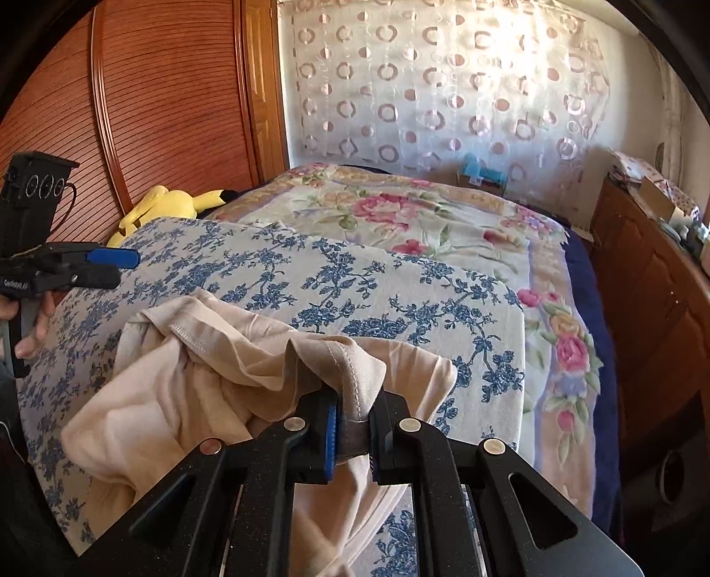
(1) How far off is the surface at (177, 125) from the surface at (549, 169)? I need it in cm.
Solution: From the surface at (549, 169) to the surface at (177, 125) it is 195.7 centimeters.
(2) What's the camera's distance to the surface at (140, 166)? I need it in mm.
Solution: Looking through the camera, the surface at (140, 166) is about 618 millimeters away.
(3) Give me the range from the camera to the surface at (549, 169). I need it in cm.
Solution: Looking through the camera, the surface at (549, 169) is about 124.2 centimeters away.
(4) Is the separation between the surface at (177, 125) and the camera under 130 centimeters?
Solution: yes
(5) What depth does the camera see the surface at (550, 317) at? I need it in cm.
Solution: From where the picture was taken, the surface at (550, 317) is about 59.1 centimeters away.
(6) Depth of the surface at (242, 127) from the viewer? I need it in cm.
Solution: In this image, the depth of the surface at (242, 127) is roughly 96.0 centimeters.
